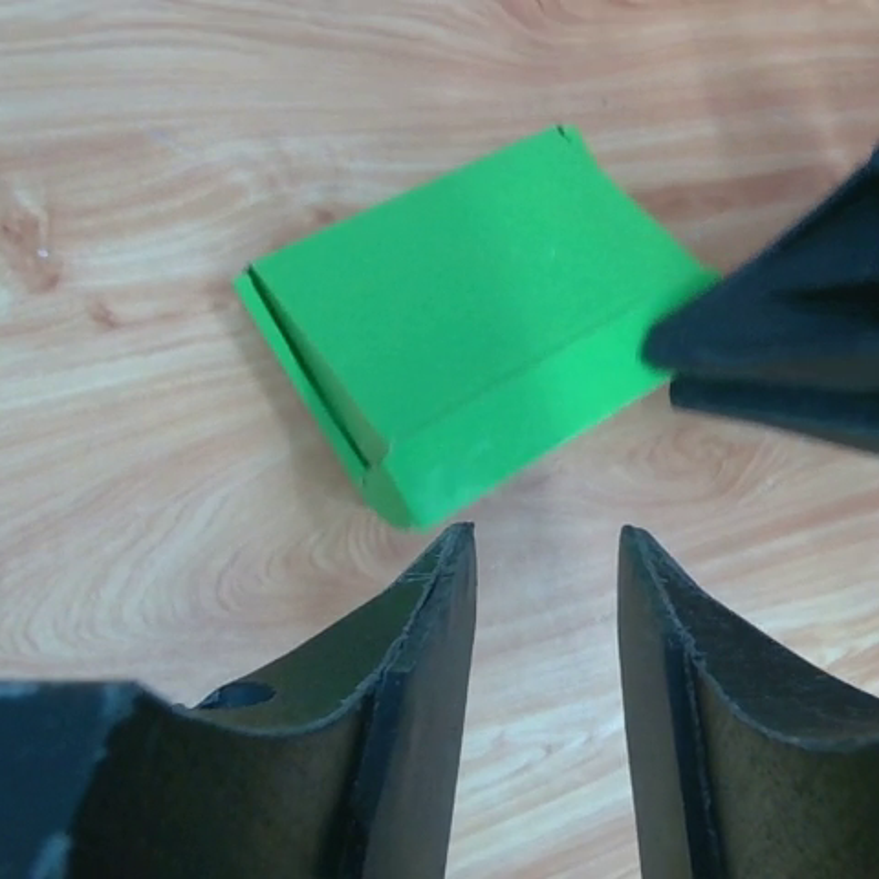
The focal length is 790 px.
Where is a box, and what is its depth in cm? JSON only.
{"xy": [467, 350], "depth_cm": 22.8}
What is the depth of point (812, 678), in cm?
8.1
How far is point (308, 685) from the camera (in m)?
0.074
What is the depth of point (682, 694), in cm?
7.7
